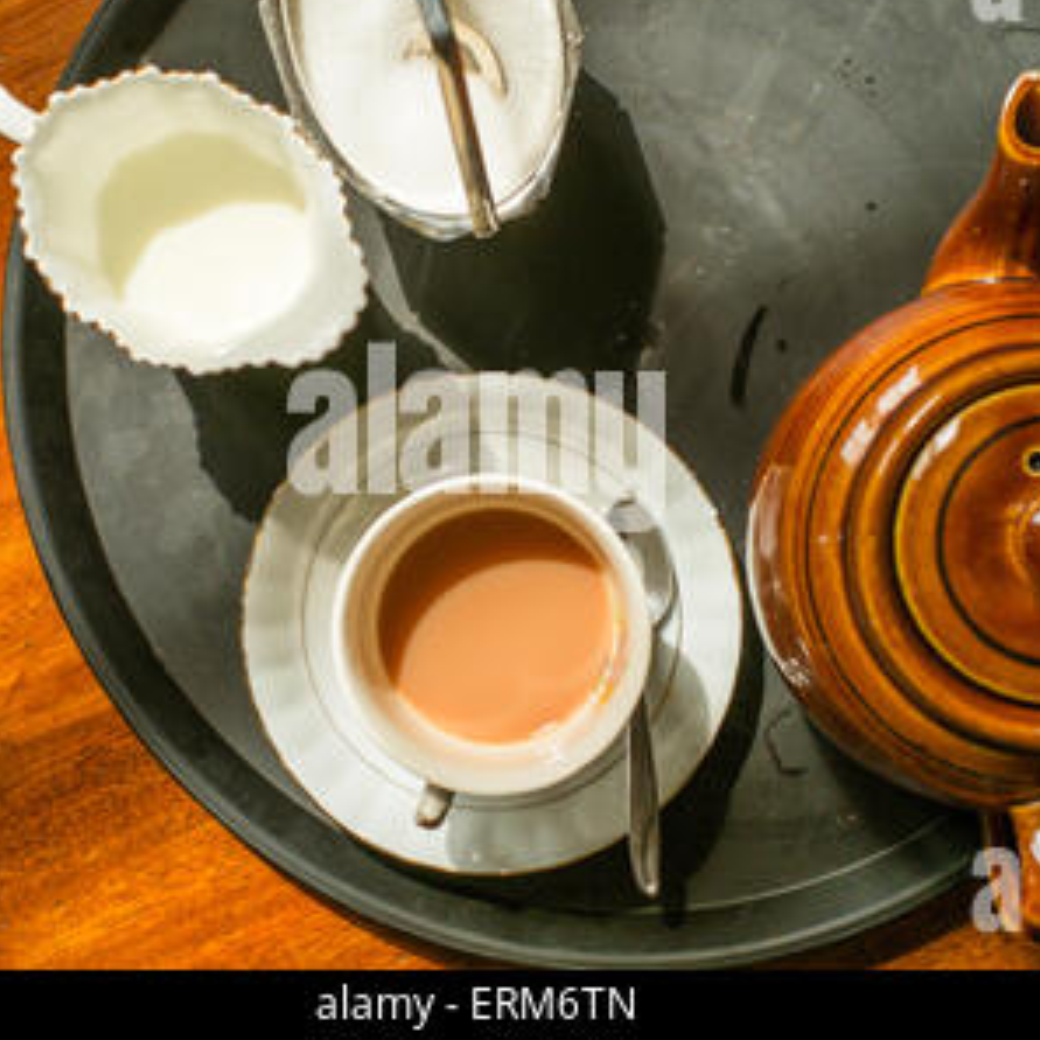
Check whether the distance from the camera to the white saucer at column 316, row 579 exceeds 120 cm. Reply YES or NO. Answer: NO
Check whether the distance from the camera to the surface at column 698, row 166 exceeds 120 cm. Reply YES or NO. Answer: NO
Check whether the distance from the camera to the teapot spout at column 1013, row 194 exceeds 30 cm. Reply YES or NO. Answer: YES
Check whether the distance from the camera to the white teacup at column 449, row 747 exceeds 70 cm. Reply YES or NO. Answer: NO
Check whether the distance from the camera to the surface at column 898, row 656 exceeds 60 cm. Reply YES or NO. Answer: NO
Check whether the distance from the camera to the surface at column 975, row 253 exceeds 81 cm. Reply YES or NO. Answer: NO
